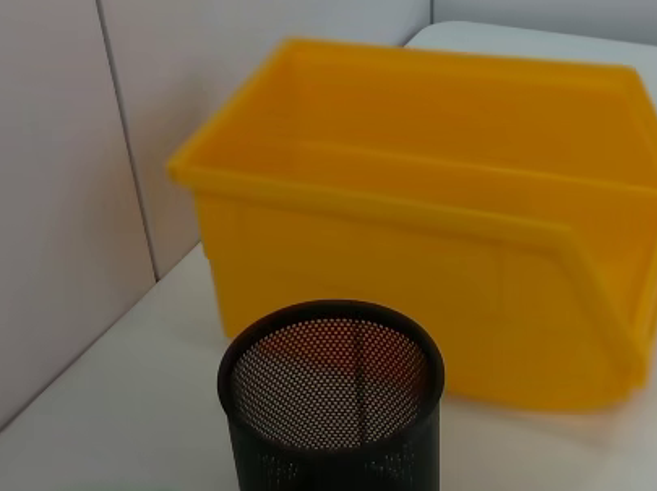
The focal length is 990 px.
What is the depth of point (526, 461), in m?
0.45
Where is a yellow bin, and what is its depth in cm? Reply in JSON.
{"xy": [440, 221], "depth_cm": 40.6}
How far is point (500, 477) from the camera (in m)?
0.45
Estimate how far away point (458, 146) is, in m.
0.53
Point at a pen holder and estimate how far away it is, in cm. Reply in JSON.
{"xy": [333, 456], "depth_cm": 33.1}
